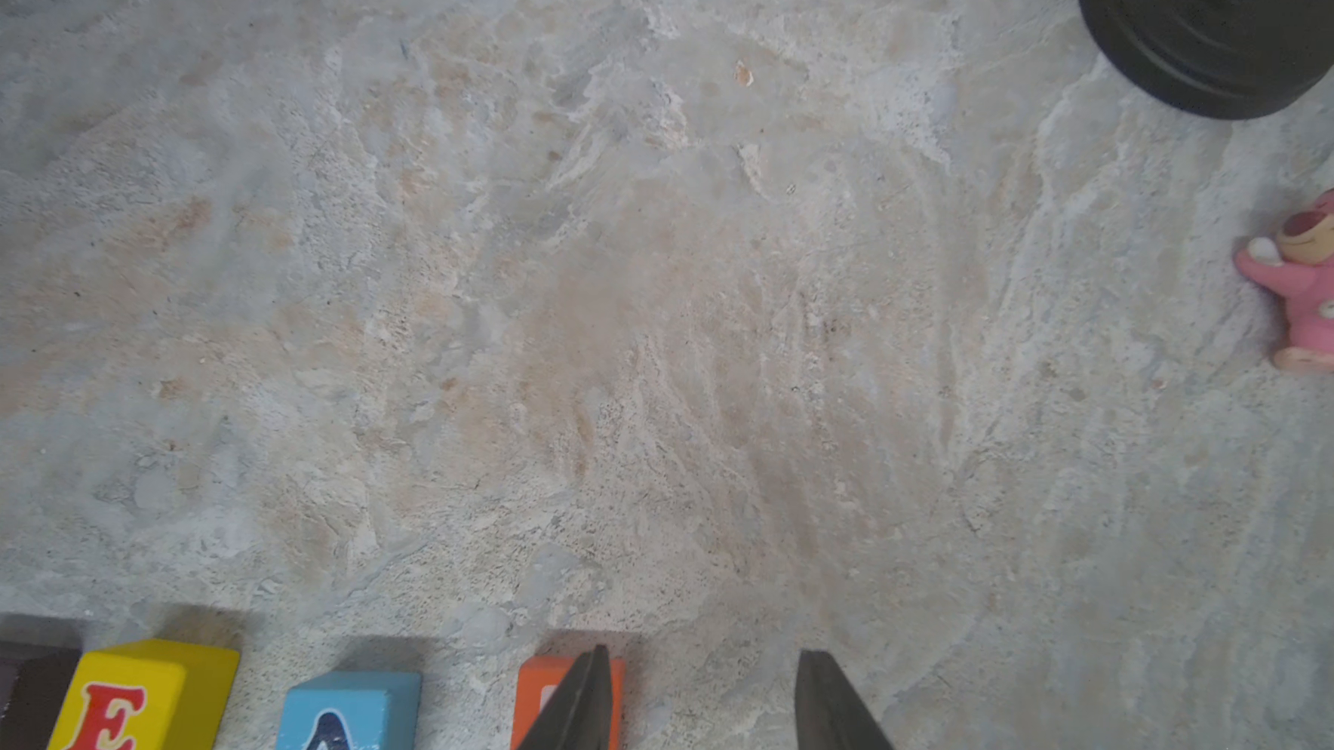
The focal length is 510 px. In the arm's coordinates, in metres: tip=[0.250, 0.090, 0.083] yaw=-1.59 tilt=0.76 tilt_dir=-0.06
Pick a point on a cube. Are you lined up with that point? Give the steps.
Cube: at (540, 674)
Spot straight below the gripper: (697, 620)
Offset right in the picture ≈ -0.048 m
Offset up in the picture ≈ -0.013 m
Picture right, in the arm's axes = (cos(yaw), sin(yaw)) = (cos(-1.59), sin(-1.59)) = (-0.019, -1.000)
Picture up, in the arm's axes = (-sin(yaw), cos(yaw)) = (1.000, -0.019)
Move = offset right × picture right + offset up × picture up = -0.048 × (-0.019, -1.000) + (-0.013) × (1.000, -0.019) = (-0.012, 0.048) m
New position = tip + move = (0.250, 0.090) + (-0.012, 0.048) = (0.238, 0.138) m
Length of the move = √((-0.012)² + 0.048²) = 0.049 m
Lined up (within 0.02 m)? 0.049 ≥ 0.02, so no
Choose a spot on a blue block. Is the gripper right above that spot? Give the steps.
Blue block: at (349, 714)
Spot straight below the gripper: (697, 620)
Offset right in the picture ≈ -0.099 m
Offset up in the picture ≈ -0.022 m
Picture right, in the arm's axes = (cos(yaw), sin(yaw)) = (cos(-1.59), sin(-1.59)) = (-0.019, -1.000)
Picture up, in the arm's axes = (-sin(yaw), cos(yaw)) = (1.000, -0.019)
Move = offset right × picture right + offset up × picture up = -0.099 × (-0.019, -1.000) + (-0.022) × (1.000, -0.019) = (-0.020, 0.099) m
New position = tip + move = (0.250, 0.090) + (-0.020, 0.099) = (0.230, 0.189) m
Length of the move = √((-0.020)² + 0.099²) = 0.101 m
Lined up (within 0.02 m)? 0.101 ≥ 0.02, so no
